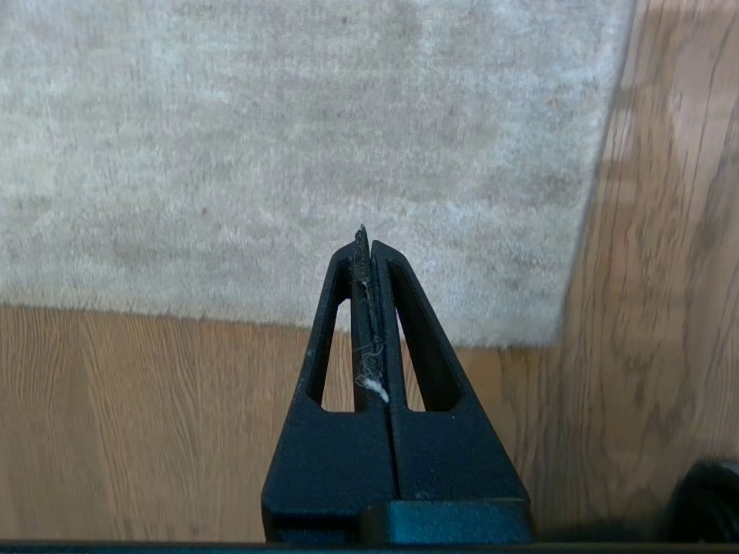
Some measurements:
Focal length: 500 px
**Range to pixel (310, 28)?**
approx. 0.416m

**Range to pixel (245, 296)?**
approx. 0.490m

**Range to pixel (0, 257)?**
approx. 0.500m

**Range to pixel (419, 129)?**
approx. 0.437m

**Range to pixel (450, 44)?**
approx. 0.416m

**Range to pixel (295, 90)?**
approx. 0.431m

